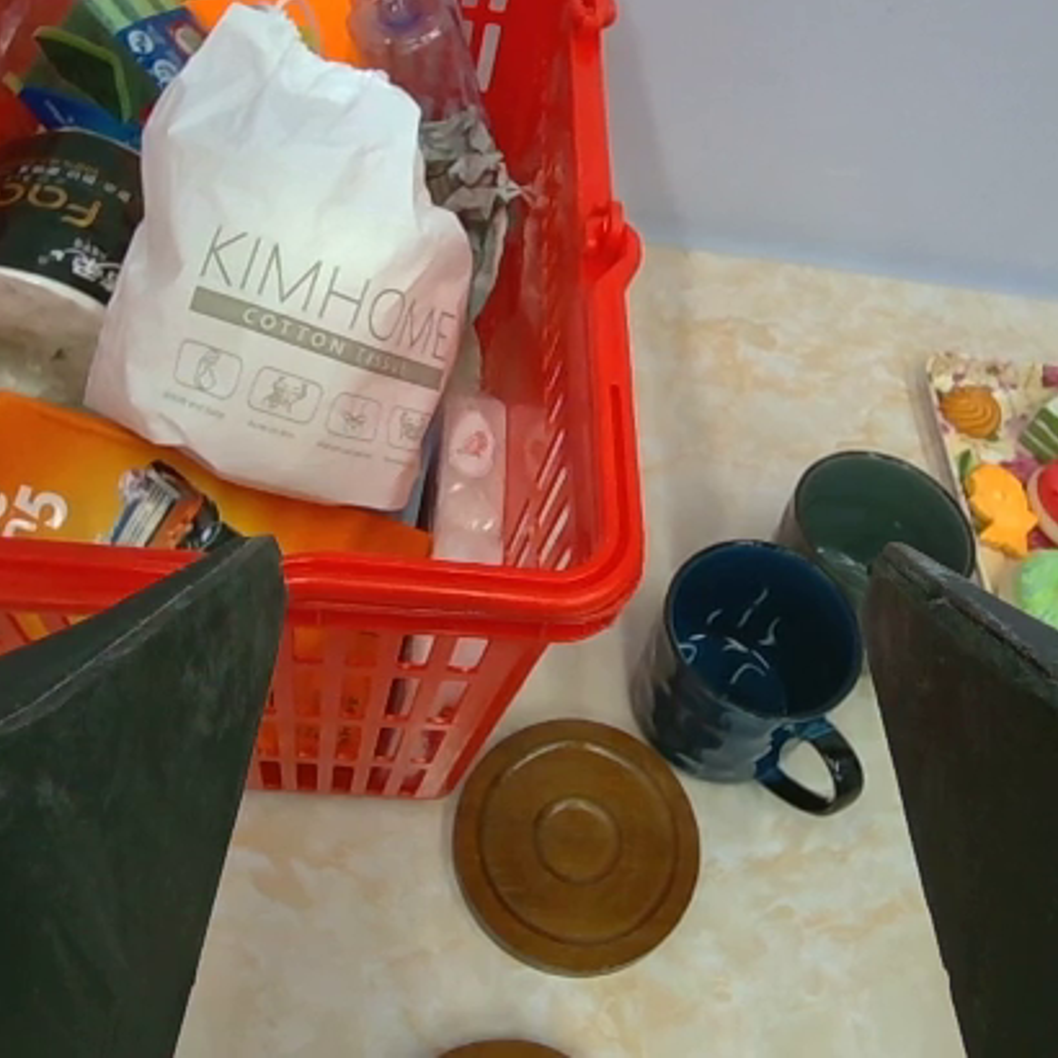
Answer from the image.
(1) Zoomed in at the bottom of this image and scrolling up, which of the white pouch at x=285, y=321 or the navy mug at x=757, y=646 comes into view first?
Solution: the navy mug
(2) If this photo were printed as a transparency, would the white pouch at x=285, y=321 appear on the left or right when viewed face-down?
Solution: right
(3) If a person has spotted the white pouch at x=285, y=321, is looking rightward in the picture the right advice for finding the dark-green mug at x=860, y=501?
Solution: yes
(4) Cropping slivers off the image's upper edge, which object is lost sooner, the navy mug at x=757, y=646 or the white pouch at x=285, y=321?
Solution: the white pouch
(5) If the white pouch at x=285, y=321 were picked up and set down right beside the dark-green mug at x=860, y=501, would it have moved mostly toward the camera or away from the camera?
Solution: away from the camera
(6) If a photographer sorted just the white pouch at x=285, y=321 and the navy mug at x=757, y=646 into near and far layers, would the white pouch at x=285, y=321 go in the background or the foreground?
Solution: the foreground
